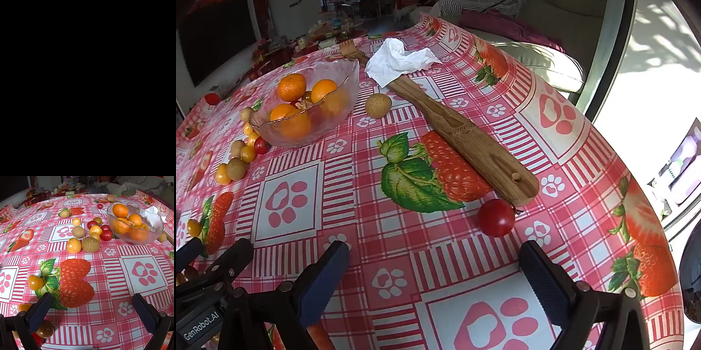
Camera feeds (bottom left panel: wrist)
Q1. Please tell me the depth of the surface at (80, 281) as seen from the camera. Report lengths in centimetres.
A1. 12.7 centimetres

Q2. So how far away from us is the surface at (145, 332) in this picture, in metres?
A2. 0.077 metres

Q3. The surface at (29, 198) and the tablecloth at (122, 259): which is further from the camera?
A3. the surface at (29, 198)

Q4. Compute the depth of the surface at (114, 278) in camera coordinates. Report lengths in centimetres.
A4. 12.7 centimetres

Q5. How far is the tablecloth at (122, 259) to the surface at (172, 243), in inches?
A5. 6.7 inches

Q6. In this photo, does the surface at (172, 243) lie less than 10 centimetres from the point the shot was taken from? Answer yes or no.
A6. no

